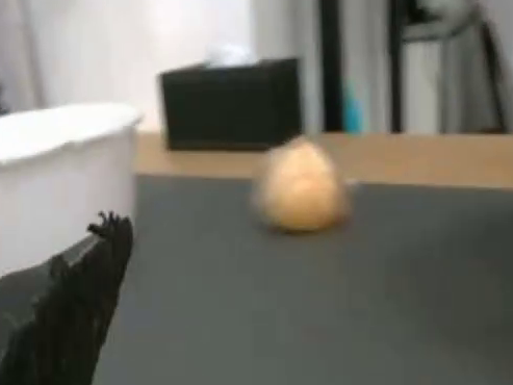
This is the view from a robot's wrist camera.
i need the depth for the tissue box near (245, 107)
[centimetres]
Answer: 77.5 centimetres
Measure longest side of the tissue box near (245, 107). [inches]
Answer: 8.8 inches
